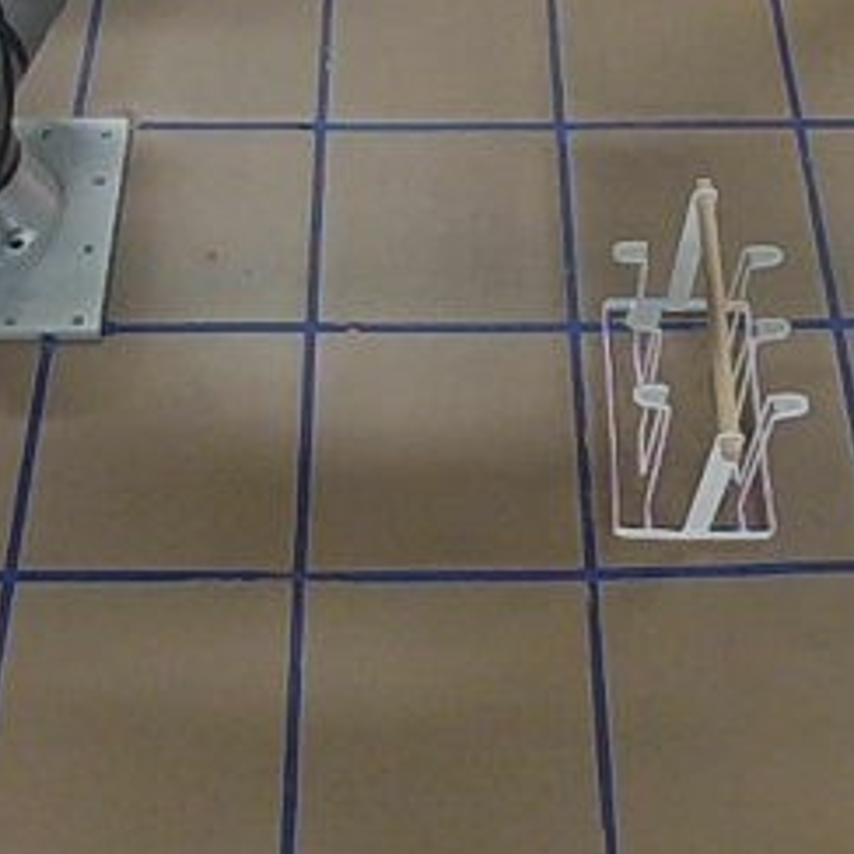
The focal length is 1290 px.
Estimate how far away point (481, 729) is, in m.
1.000
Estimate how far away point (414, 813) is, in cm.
96.6
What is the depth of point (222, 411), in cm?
113.8
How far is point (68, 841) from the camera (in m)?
0.958
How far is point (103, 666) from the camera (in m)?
1.026
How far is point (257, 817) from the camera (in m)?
0.967
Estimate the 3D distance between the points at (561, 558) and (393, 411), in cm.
19.8
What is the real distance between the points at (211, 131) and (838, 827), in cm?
85.5
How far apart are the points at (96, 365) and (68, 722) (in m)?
0.323
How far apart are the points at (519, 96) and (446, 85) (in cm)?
7.6
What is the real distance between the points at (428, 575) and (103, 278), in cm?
41.9
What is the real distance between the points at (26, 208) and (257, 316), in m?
0.229
